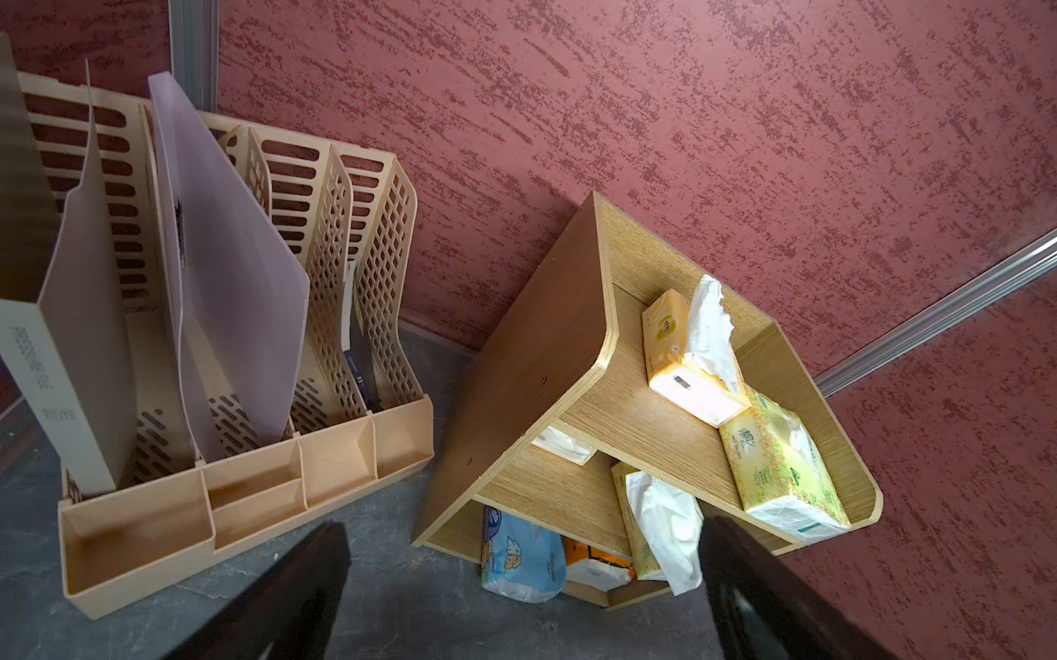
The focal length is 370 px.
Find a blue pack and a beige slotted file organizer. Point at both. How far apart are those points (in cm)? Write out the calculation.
Blue pack: at (523, 553), depth ~ 48.5 cm
Beige slotted file organizer: at (189, 512), depth ~ 35.3 cm
Gap in the image plane ~ 33.8 cm
Depth gap = 48.5 - 35.3 = 13.2 cm
Distance = sqrt(gap in the image plane**2 + depth gap**2) = sqrt(33.8**2 + 13.2**2) = 36.3 cm
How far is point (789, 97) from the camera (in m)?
0.47
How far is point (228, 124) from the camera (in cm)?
37.3
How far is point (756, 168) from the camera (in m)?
0.53
